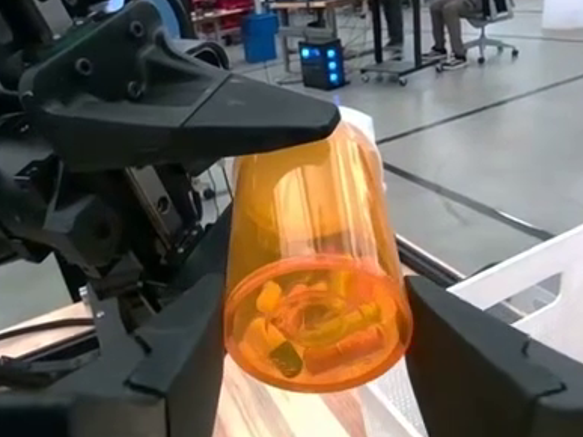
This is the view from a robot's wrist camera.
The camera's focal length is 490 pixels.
When you look at this photo, can you tell me which of the two, point (318, 265) or point (484, 258), is positioned farther away from the camera that took it? Use a full sentence.
=> Of point (318, 265) and point (484, 258), the more remote from the camera is point (484, 258).
Could you work out the distance between point (9, 315) and point (418, 64) in meters? Roughly is fine. Use a full sentence.
=> Going straight from point (9, 315) to point (418, 64) covers 4.5 metres.
I'm trying to tell which is farther from the camera, point (9, 315) or point (252, 267). Use a full sentence.
=> Ranking point (9, 315) and point (252, 267) by depth, the farther comes out as point (9, 315).
Compared with point (282, 143), is point (268, 74) closer to the camera?
=> no
More than 2 metres between the camera and point (418, 64)?
=> yes
Estimate, in the real 3D scene, the distance from point (268, 74) to point (318, 265). In meters, please. Roughly is fine. Use a full sentence.
=> Taking depth into account, point (268, 74) and point (318, 265) are 5.7 metres apart.
